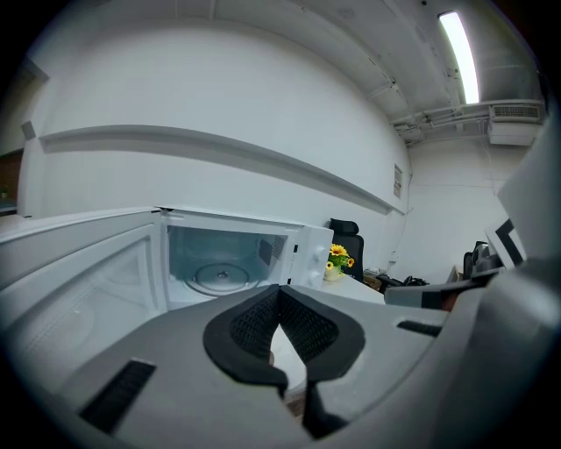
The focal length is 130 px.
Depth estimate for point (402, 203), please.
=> The camera depth at point (402, 203) is 2044 millimetres.
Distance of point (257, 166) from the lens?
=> Point (257, 166) sits 1031 millimetres from the camera.
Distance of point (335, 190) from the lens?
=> The image puts point (335, 190) at a depth of 1407 millimetres.
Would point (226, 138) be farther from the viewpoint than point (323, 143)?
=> nope
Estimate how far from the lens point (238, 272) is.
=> From the look of it, point (238, 272) is 442 millimetres from the camera.
